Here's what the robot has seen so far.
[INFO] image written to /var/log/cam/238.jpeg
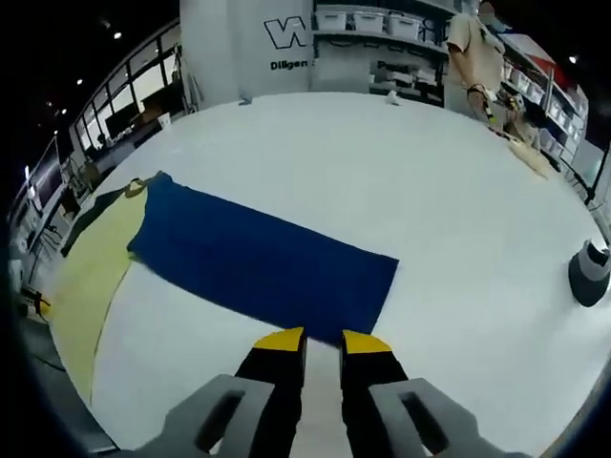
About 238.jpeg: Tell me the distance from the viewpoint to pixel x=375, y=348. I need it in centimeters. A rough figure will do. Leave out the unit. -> 8
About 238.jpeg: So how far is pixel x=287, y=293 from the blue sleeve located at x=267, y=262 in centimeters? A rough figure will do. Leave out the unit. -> 3
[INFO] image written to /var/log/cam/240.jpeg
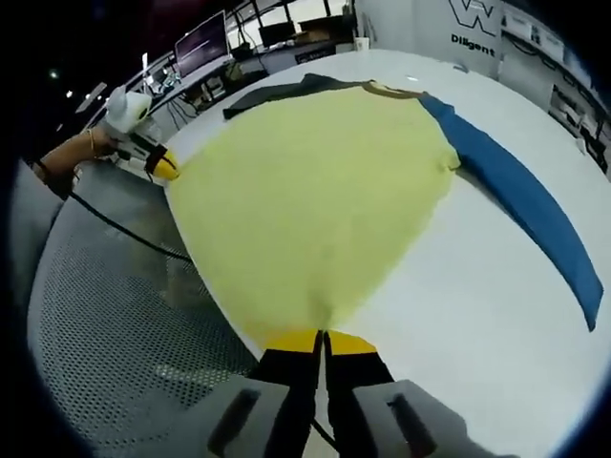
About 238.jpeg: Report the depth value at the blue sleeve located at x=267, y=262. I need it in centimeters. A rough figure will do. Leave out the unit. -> 15
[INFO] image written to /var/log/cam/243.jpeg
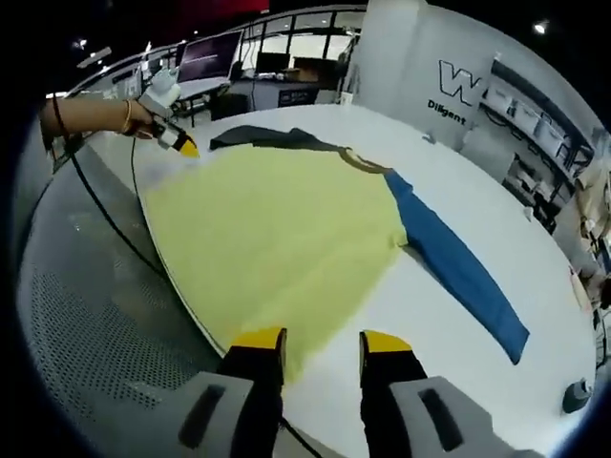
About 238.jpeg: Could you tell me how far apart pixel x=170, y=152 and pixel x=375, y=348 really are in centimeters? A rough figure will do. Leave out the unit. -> 43
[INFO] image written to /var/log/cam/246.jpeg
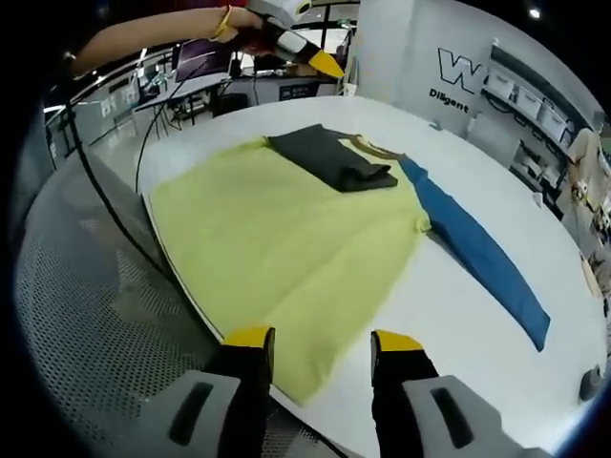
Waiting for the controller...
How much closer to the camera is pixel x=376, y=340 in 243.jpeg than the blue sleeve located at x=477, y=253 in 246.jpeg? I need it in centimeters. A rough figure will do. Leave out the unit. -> 14
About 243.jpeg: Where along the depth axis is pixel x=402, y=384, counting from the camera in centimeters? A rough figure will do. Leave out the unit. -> 5
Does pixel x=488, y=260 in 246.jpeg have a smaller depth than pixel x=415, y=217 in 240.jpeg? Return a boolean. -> False
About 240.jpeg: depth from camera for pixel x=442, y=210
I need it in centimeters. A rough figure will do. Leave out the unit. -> 15
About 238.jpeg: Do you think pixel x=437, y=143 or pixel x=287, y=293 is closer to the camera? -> pixel x=287, y=293
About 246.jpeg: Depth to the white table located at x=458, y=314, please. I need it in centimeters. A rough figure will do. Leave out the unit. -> 17
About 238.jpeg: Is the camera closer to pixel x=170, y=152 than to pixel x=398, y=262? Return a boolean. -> False
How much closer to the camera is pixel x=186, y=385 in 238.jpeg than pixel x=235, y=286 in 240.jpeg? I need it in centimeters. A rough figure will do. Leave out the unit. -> 6
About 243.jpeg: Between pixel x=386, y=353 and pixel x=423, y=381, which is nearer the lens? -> pixel x=423, y=381
